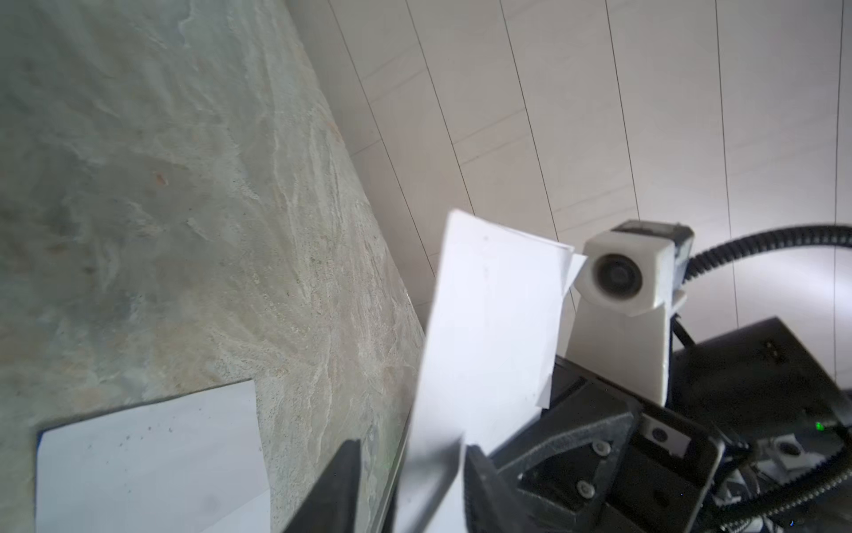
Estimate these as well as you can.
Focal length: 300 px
(1) Shift needed to aim at the white sheet at pixel x=158, y=467, excluding any forward motion?
Solution: 16.3cm to the left, 9.9cm down
(2) Still short of the white sheet at pixel x=158, y=467 after the jaws advance 10cm straight ahead? Yes or no?
Solution: No
